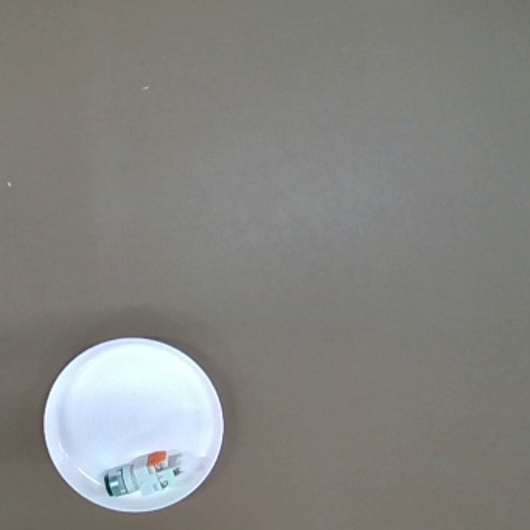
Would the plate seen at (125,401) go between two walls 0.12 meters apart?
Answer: no
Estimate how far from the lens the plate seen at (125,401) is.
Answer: approximately 628 millimeters
